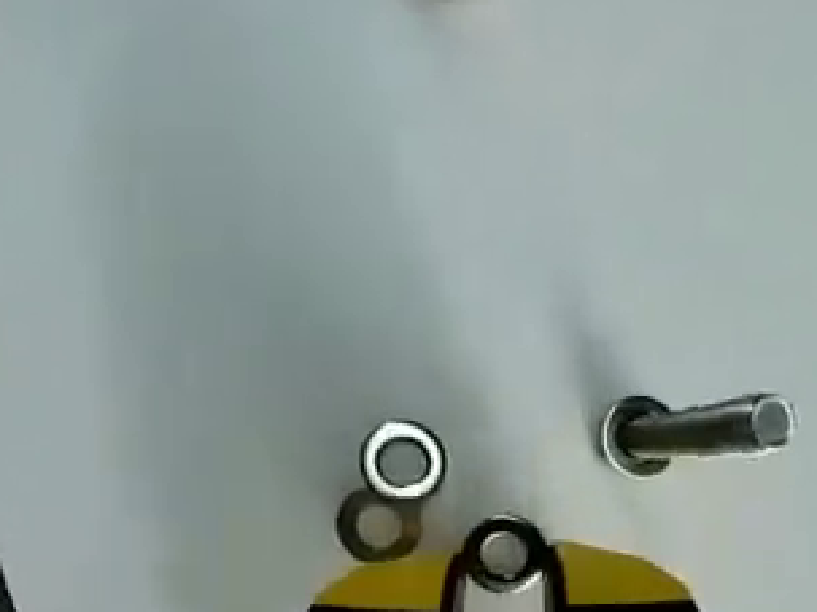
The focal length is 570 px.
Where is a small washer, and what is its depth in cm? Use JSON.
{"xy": [395, 435], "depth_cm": 13.1}
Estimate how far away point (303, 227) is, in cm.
14.2
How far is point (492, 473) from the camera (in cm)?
13.1
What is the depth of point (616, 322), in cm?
14.4
